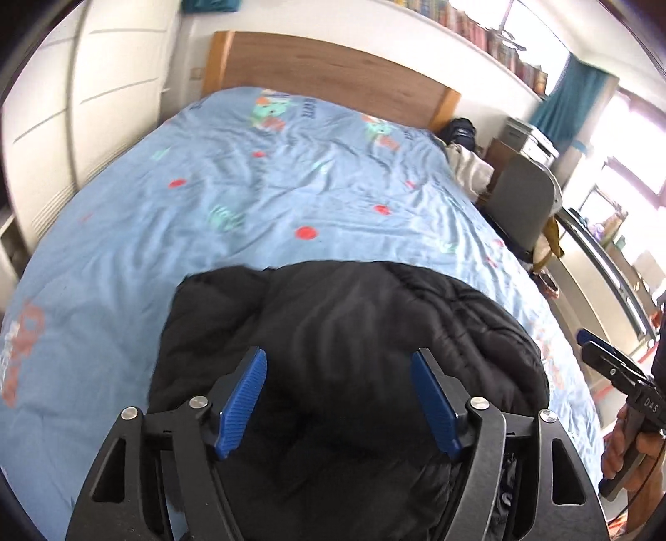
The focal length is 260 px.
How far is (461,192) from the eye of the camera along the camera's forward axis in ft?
3.686

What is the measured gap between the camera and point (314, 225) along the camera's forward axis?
513 mm

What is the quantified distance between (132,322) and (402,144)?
129.7 centimetres

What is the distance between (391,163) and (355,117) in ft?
1.352

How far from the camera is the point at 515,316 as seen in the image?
0.517 metres

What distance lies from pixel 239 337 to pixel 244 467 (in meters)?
0.116

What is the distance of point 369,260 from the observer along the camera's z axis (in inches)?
19.46

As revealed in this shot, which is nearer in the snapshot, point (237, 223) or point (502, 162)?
point (237, 223)

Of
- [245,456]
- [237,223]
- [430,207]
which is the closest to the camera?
[245,456]

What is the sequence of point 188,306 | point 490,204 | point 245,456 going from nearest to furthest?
point 245,456
point 188,306
point 490,204

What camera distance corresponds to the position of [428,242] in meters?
0.608

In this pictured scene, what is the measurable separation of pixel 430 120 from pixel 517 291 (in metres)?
1.329

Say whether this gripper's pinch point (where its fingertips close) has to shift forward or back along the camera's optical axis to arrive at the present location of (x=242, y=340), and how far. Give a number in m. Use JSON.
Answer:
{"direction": "forward", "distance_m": 0.083}

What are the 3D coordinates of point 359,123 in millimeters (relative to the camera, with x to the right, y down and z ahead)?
(111, -801, 1092)

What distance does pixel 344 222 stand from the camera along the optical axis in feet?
1.826

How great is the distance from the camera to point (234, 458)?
15.3 centimetres

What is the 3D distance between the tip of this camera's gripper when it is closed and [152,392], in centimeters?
20.2

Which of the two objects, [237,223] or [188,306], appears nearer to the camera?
[188,306]

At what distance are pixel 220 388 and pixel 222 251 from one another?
36.3cm

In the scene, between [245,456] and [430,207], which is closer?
[245,456]

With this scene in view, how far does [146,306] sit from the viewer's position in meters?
0.282

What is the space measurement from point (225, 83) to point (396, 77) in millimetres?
1027

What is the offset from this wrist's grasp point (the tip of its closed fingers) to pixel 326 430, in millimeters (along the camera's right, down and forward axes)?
(-8, 76, 40)

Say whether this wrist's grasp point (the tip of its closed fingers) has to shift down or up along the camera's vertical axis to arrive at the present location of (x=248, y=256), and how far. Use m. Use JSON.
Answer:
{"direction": "up", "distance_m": 0.079}

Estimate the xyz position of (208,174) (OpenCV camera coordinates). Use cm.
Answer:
(-33.0, -28.0, 55.0)

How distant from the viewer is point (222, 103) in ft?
2.938

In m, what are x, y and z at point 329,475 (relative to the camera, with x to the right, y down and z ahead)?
(-0.006, 0.148, 0.156)
